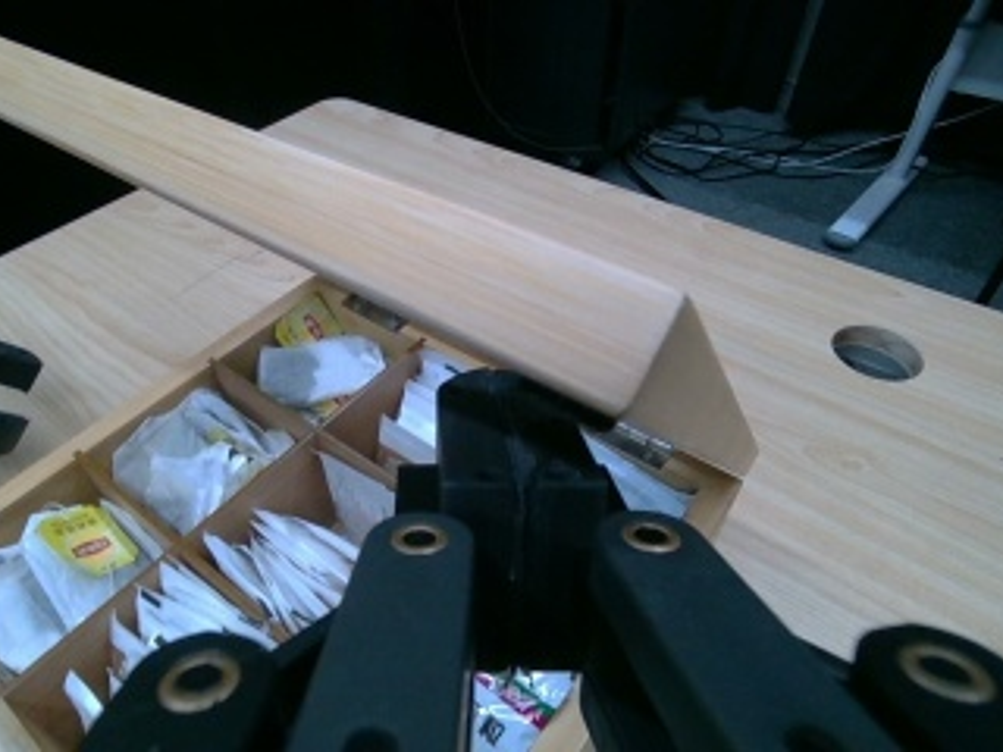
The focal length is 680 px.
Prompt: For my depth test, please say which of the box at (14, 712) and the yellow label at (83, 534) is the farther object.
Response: The yellow label.

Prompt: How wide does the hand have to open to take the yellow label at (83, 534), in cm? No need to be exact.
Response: 2 centimetres.

